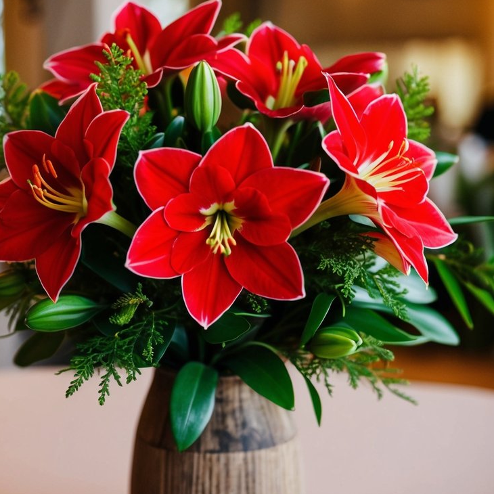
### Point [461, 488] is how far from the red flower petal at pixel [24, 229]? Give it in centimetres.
70

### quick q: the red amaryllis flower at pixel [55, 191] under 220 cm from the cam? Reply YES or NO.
YES

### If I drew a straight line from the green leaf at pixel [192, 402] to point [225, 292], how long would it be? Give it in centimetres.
12

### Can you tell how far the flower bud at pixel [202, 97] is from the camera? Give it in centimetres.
111

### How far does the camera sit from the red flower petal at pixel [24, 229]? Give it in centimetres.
112

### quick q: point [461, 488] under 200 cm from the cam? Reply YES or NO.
YES

